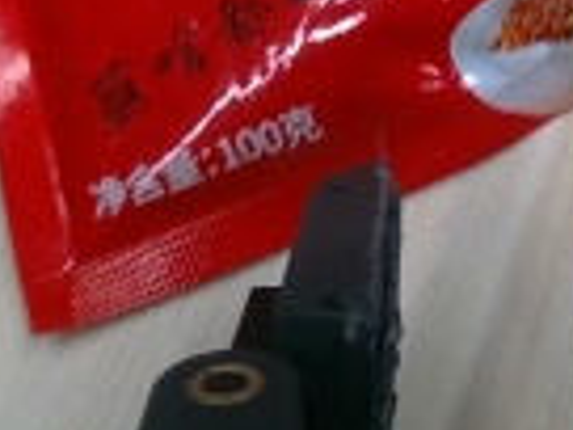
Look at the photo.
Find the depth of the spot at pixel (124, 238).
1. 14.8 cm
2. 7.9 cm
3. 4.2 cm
1. 14.8 cm
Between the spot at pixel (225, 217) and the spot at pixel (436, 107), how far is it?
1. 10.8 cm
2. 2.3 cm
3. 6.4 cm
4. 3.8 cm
4. 3.8 cm
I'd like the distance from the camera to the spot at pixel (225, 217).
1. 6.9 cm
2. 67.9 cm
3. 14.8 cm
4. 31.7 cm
3. 14.8 cm
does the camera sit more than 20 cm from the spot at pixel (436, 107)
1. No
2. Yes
1. No
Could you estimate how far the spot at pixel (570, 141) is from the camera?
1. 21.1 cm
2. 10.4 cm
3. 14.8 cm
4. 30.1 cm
3. 14.8 cm
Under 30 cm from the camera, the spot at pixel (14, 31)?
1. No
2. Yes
2. Yes
